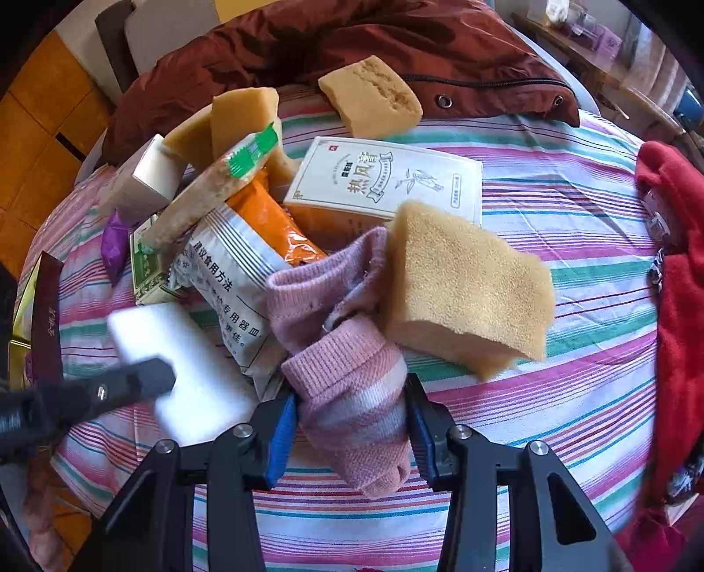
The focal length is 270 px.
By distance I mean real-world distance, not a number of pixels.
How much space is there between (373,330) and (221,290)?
0.07 meters

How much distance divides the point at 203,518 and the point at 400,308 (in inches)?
7.21

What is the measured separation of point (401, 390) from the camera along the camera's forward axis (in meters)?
0.10

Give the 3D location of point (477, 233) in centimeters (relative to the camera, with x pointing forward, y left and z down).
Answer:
(7.9, -4.1, -2.4)

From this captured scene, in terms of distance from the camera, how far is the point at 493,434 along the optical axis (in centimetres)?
11.7

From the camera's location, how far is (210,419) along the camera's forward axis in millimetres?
108

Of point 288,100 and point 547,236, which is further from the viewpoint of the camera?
point 288,100

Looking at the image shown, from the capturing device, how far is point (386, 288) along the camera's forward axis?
0.302 feet

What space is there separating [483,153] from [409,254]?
0.526 ft

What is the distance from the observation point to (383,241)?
9.1cm

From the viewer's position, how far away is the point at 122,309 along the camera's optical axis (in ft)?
0.56

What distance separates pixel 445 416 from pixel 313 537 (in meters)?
0.11

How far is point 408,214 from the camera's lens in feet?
0.26

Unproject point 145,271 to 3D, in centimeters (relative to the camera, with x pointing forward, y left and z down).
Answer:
(14.1, 13.6, -2.5)

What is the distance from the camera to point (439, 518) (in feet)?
0.35

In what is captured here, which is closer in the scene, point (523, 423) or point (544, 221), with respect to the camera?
point (523, 423)

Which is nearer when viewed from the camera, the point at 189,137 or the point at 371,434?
the point at 371,434

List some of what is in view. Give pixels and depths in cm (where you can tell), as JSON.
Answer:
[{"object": "striped tablecloth", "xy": [549, 211], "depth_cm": 14.6}, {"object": "yellow sponge", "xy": [466, 286], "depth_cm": 7.8}, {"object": "grey-white printed packet", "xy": [224, 281], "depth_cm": 10.7}, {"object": "cream box", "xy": [387, 180]}, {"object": "orange packet", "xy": [273, 219], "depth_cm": 11.5}, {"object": "red garment", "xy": [678, 281]}]
